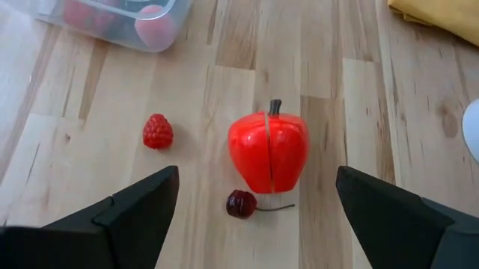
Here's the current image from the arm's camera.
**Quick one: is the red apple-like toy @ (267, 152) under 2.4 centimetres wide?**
no

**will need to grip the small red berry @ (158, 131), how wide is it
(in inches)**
0.8

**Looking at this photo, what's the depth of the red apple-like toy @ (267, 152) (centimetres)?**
15.6

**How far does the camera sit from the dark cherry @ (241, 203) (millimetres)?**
173

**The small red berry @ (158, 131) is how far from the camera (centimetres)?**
17.9

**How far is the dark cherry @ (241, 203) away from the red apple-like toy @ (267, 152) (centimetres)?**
4.5

